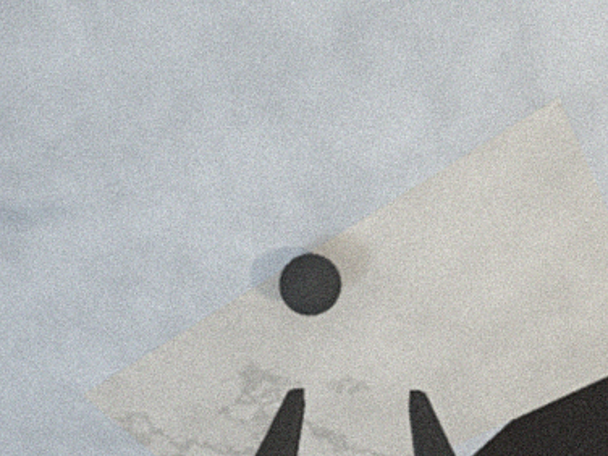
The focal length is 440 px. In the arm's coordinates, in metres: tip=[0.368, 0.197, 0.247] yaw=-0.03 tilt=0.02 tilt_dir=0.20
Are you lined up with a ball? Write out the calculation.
Ball: pixel (309, 285)
Spot straight below the gripper: (353, 177)
Gap right in the picture ≈ -0.029 m
Gap up in the picture ≈ -0.062 m
Picture right, in the arm's axes = (cos(yaw), sin(yaw)) = (cos(-0.03), sin(-0.03)) = (1.000, -0.030)
Picture up, in the arm's axes = (-sin(yaw), cos(yaw)) = (0.030, 1.000)
Move = gap right × picture right + gap up × picture up = -0.029 × (1.000, -0.030) + (-0.062) × (0.030, 1.000) = (-0.031, -0.061) m
Goal = tip + move = (0.368, 0.197) + (-0.031, -0.061) = (0.337, 0.136) m
Distance to move = √((-0.031)² + (-0.061)²) = 0.068 m
Lined up (within 0.02 m)? 0.068 ≥ 0.02, so no
